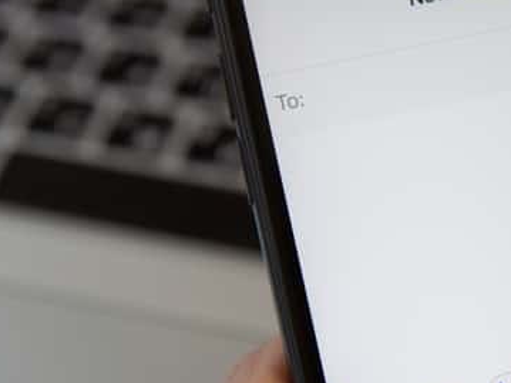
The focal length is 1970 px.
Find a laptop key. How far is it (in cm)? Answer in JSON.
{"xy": [125, 198], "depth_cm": 45.0}
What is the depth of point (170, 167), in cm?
45.4
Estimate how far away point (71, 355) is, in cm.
42.8
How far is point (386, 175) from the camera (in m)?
0.362
